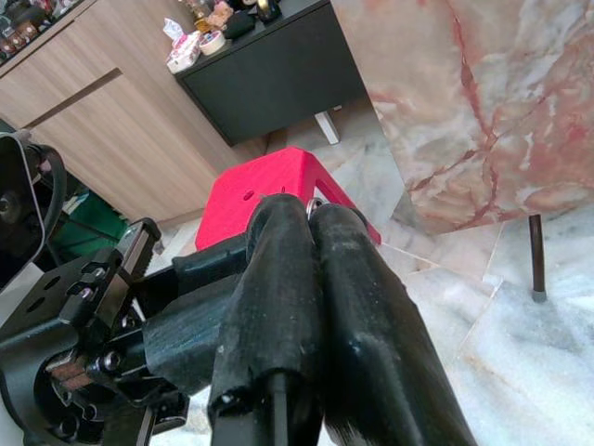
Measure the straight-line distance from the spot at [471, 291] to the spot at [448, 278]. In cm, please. 6.7 centimetres.
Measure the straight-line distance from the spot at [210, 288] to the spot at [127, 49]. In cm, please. 123.5 centimetres.
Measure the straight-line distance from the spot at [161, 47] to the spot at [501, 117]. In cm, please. 108.9 centimetres.
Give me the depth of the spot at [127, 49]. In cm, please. 112.1 centimetres.
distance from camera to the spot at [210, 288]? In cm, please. 10.9 centimetres.
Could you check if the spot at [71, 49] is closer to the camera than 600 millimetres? No.
